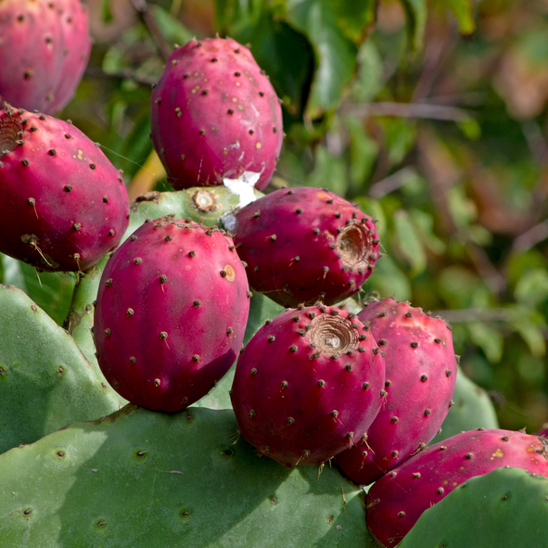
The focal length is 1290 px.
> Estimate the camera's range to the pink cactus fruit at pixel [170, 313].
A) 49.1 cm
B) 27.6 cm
A
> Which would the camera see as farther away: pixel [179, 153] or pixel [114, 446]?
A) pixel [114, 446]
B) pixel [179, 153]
B
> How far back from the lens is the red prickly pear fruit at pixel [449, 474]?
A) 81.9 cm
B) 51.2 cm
B
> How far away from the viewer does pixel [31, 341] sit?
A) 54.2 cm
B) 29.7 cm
A
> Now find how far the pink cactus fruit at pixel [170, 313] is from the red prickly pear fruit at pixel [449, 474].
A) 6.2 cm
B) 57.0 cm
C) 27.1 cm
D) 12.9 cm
D
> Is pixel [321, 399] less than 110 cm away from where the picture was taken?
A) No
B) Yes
B
